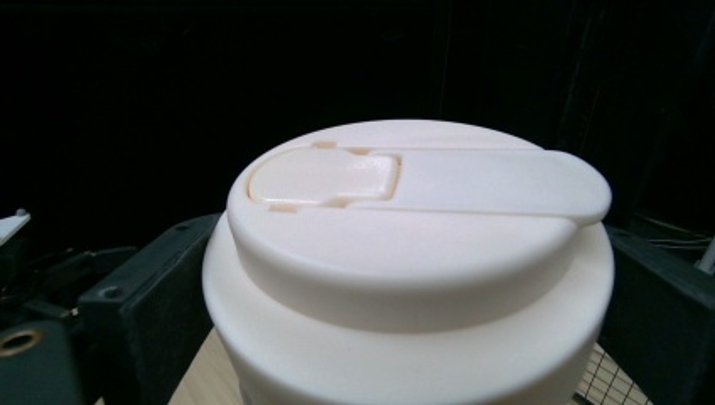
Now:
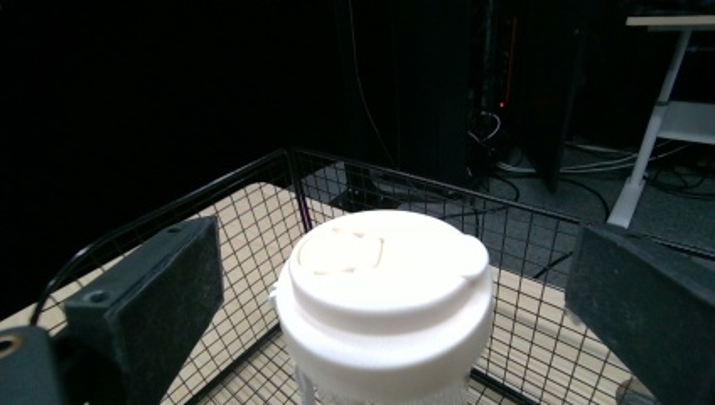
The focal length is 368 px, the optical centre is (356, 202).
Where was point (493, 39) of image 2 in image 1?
[573, 103]
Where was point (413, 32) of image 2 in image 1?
[499, 87]
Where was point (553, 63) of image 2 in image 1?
[633, 135]
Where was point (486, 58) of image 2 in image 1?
[564, 119]
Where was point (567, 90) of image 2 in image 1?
[643, 163]
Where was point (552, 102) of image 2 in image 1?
[625, 172]
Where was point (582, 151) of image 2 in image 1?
[649, 224]
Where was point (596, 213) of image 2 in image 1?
hidden
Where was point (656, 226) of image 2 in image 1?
out of view
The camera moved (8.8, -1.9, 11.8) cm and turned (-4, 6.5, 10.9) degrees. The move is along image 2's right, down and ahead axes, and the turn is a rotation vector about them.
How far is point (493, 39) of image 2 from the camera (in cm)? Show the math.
Match in image 1: (573, 103)
Lens distortion: small
With the camera's turn undone = (573, 103) rotated by (4, -6.5, -10.9) degrees = (501, 47)
Disparity in x = 501 - 493 = 8 px, too small to triangulate
Depth: about 161.9 cm
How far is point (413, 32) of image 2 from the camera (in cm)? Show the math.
Match in image 1: (499, 87)
Lens distortion: small
With the camera's turn undone = (499, 87) rotated by (4, -6.5, -10.9) degrees = (430, 41)
Disparity in x = 430 - 413 = 17 px
Pixels from centre = 430 - 356 = 74 px
Depth = (focal length * move right - pixels from centre * move ahead) / disparity = (368 * 8.8 - 74 * 11.8) / 17 = (3238.4 - 873.2) / 17 = 2365.2 / 17 = 139.1 cm
